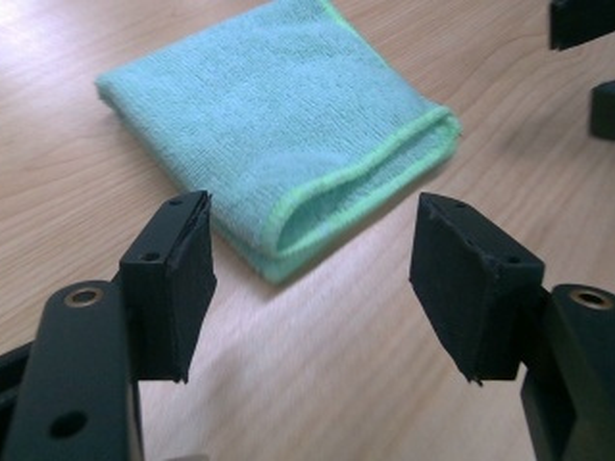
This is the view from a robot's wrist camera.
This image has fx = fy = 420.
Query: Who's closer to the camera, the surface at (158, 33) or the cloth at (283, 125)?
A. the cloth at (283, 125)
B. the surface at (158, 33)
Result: A. the cloth at (283, 125)
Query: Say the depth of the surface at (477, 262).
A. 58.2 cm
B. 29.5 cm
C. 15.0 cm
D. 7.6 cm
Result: D. 7.6 cm
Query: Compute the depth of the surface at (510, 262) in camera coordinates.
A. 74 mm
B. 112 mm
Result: A. 74 mm
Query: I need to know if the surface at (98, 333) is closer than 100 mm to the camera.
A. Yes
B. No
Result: A. Yes
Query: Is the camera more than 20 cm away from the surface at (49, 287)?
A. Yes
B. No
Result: B. No
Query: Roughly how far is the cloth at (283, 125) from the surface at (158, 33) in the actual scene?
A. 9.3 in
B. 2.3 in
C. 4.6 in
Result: C. 4.6 in
